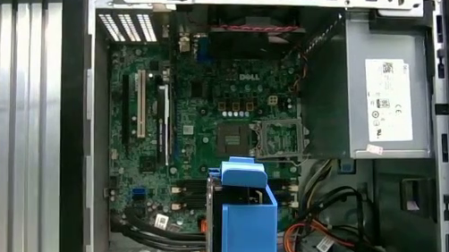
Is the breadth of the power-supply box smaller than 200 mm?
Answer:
Yes.
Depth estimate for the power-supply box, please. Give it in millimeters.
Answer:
331 mm.
